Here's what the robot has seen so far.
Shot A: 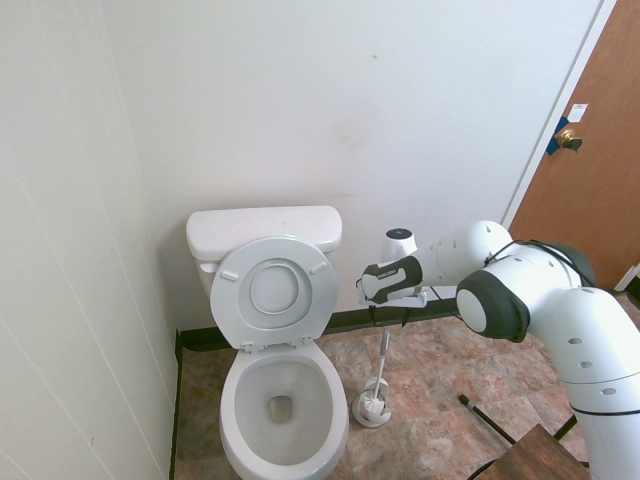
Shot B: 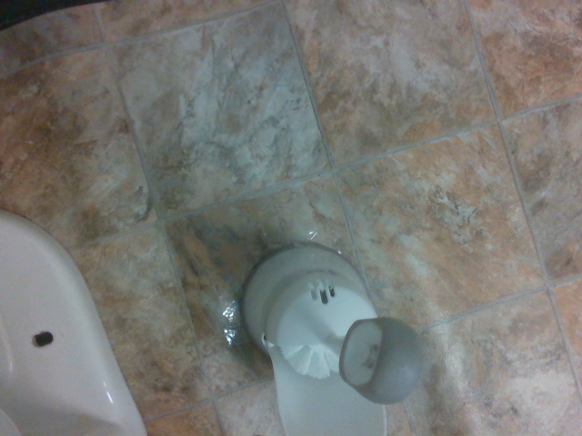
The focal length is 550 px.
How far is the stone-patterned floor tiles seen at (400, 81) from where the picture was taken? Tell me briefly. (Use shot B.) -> About 62.5 cm from the camera.
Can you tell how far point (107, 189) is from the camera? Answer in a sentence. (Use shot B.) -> The depth is 60.1 cm.
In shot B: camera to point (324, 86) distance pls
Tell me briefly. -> 61.8 cm, roughly.
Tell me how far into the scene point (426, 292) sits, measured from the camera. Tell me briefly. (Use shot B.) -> 62.6 cm from the camera.
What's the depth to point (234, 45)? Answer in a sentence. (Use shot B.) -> The depth is 61.0 cm.
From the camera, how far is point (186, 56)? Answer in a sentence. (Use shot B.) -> It's roughly 60.7 cm from the lens.
